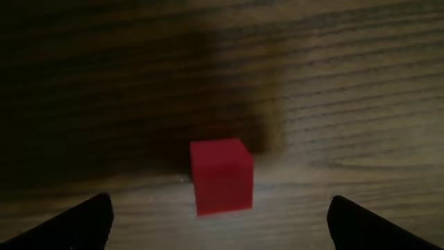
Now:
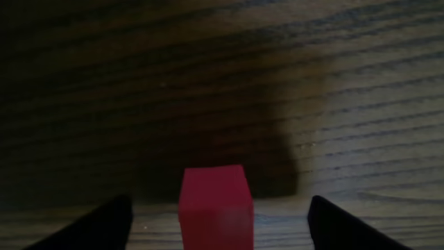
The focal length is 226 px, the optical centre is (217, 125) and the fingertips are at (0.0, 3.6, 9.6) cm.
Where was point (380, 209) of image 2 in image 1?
[344, 175]
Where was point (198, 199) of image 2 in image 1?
[208, 158]
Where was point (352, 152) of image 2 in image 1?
[322, 127]
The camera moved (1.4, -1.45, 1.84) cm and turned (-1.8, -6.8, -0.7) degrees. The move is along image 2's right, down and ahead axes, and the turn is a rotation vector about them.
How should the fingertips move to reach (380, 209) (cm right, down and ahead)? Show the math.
In image 1: (344, 175)
Lens distortion: small
With the camera's turn undone = (344, 175) rotated by (1.8, 6.8, 0.7) degrees = (380, 173)
Shift in y = 173 - 209 = -36 px
Pixels from centre = 173 - 125 = 48 px
Depth = (focal length * move down - pixels from centre * move ahead) / shift = (226 * (-1.45) - 48 * 1.84) / (-36) = (-327.7 - 88.32) / (-36) = -416.02 / (-36) = 11.6 cm
Right of the camera ~ 8.5 cm
Down from the camera ~ 4.4 cm
From the fingertips = (right, down, depth) - fingertips = (8.5, 4.4, 11.6) - (0.0, 3.6, 9.6) = (8.5, 0.8, 2.0) cm
Between the fingers? no
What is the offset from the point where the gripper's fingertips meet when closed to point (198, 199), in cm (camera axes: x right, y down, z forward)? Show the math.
In image 1: (208, 158)
Lens distortion: small
With the camera's turn undone = (208, 158) rotated by (1.8, 6.8, 0.7) degrees = (234, 151)
Shift in y = 151 - 199 = -48 px
Pixels from centre = 151 - 125 = 26 px
Depth = (focal length * move down - pixels from centre * move ahead) / shift = (226 * (-1.45) - 26 * 1.84) / (-48) = (-327.7 - 47.84) / (-48) = -375.54 / (-48) = 7.8 cm
Right of the camera = (x - centre x) * depth / focal length = (198 - 217) * 7.8 / 226 = -0.7 cm
Down from the camera = (y - centre y) * depth / focal length = (199 - 125) * 7.8 / 226 = 2.6 cm
From the fingertips = (right, down, depth) - fingertips = (-0.7, 2.6, 7.8) - (0.0, 3.6, 9.6) = (-0.7, -1.0, -1.8) cm
Between the fingers? maybe
